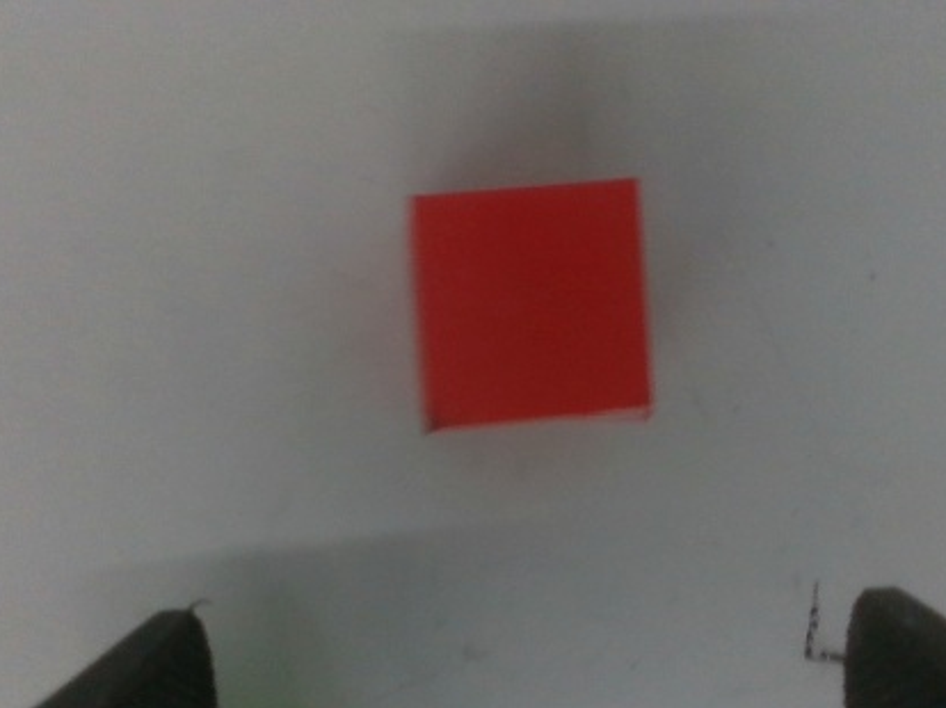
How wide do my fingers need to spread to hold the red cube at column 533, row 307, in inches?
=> 2.0 in
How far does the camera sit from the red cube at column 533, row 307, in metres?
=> 0.219 m
